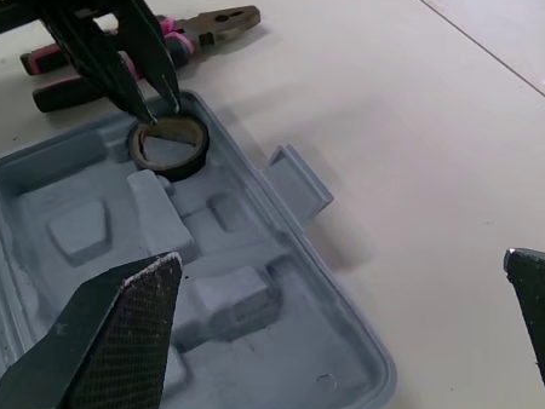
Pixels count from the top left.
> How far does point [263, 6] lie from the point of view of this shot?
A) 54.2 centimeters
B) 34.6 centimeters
B) 34.6 centimeters
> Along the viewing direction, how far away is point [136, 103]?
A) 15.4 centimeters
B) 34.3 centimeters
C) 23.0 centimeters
C) 23.0 centimeters
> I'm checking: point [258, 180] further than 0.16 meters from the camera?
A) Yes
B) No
A) Yes
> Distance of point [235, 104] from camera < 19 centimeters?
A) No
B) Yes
A) No
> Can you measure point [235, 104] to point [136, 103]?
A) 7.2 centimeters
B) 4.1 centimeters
A) 7.2 centimeters
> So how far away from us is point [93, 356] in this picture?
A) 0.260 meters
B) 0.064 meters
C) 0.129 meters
B) 0.064 meters
